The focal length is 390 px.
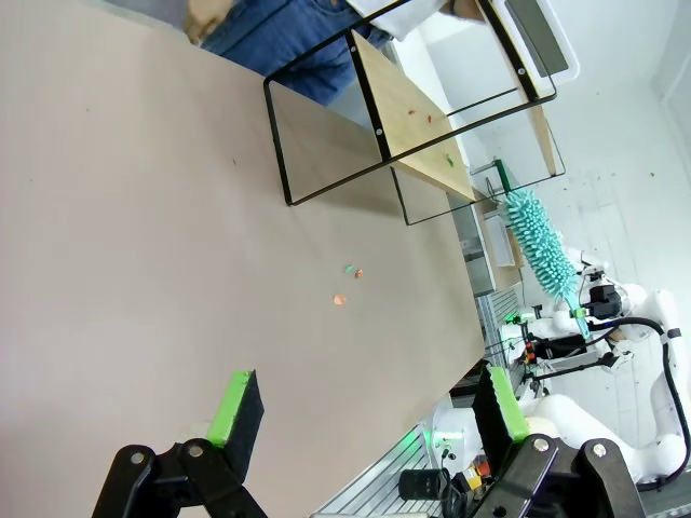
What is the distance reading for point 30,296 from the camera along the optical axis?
22.2 cm

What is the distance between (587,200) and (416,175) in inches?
126.52

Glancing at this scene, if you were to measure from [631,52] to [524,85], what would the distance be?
10.475 feet

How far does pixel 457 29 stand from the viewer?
2.237 metres

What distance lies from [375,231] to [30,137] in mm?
570

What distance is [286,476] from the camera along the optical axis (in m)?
0.382

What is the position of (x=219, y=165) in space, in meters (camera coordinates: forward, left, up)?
(0.428, 0.146, 0.115)

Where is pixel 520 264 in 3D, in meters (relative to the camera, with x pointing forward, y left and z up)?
(2.531, -1.216, -0.001)

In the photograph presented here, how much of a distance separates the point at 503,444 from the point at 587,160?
3651 millimetres

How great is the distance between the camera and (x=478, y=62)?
249.2cm

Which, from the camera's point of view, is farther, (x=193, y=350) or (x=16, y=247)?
(x=193, y=350)

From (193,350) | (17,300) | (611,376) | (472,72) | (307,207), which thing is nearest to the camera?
(17,300)

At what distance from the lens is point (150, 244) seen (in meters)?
0.328

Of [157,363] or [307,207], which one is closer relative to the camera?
[157,363]

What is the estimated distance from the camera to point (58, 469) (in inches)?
7.85

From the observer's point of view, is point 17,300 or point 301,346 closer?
point 17,300

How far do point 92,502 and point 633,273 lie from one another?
370.2cm

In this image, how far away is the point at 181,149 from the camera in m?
0.384

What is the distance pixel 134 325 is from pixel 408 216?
675 mm

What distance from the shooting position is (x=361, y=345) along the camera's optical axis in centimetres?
57.4

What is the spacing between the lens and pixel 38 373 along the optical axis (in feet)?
0.696

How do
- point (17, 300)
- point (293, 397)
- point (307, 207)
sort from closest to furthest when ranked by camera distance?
point (17, 300), point (293, 397), point (307, 207)

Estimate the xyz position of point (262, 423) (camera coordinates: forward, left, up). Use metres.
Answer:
(0.379, 0.086, -0.165)
